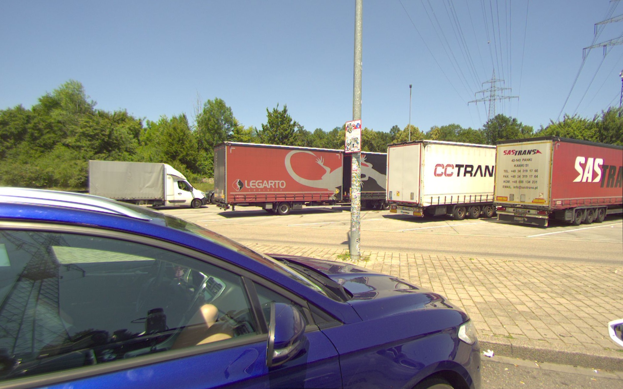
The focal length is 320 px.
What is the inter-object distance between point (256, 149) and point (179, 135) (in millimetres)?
22584

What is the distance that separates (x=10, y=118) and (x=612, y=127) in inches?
2727

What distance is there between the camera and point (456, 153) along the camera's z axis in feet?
56.0

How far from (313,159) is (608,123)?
37.0 meters

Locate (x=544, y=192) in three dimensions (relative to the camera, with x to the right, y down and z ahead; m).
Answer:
(10.16, -0.20, 14.10)

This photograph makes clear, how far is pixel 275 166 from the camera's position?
61.5 feet

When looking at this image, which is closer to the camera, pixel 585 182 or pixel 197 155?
pixel 585 182

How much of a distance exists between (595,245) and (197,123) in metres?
40.7

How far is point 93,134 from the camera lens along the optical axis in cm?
3699

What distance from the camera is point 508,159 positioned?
15686 millimetres

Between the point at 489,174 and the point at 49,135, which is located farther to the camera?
the point at 49,135

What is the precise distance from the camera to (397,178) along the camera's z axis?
1712 centimetres

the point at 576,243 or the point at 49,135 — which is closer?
the point at 576,243

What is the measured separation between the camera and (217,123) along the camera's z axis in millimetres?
40271

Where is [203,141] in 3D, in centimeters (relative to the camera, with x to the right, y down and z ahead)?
(-1433, -690, 4162)

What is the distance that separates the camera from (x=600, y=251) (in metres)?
8.73

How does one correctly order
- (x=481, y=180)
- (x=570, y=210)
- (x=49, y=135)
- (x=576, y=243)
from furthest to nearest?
(x=49, y=135) > (x=481, y=180) > (x=570, y=210) > (x=576, y=243)

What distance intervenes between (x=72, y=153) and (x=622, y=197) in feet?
156

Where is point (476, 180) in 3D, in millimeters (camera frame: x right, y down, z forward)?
(9201, -903, 18081)

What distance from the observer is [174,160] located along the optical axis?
32792mm

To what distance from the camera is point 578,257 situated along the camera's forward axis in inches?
292

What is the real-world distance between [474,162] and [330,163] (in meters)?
8.41

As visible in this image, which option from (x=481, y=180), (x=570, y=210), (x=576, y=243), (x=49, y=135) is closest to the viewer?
(x=576, y=243)
